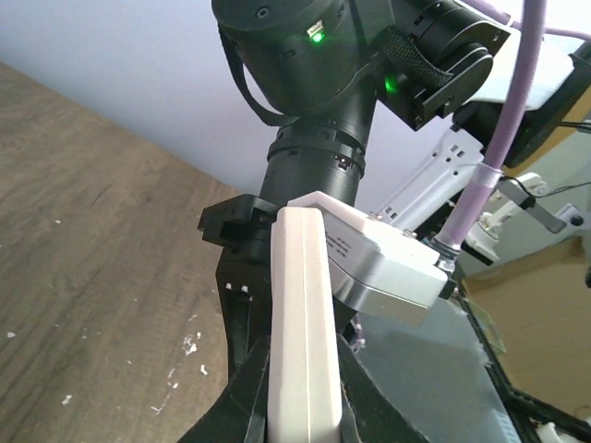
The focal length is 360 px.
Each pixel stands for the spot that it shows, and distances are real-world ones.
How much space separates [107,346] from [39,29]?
0.585 metres

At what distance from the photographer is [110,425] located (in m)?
0.310

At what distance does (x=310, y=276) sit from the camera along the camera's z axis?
7.3 centimetres

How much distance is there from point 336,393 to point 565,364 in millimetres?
3159

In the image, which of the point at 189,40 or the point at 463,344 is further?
the point at 463,344

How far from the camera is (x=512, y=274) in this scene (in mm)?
3364

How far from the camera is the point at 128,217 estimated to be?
501mm

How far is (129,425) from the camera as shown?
1.043 feet

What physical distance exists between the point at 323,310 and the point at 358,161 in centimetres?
15.4

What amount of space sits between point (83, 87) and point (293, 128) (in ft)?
2.096

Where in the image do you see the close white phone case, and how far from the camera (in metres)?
(297, 351), 0.061 metres

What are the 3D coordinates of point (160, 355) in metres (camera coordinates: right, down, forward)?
(-0.147, 0.139, 0.381)

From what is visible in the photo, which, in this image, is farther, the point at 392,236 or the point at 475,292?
the point at 475,292

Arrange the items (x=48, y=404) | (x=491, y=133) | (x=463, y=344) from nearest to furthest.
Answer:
(x=48, y=404), (x=491, y=133), (x=463, y=344)

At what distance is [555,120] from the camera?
1.230 ft

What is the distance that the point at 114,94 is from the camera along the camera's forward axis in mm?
675

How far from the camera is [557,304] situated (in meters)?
2.818

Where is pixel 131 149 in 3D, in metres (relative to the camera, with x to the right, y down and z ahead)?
(-0.289, -0.131, 0.621)
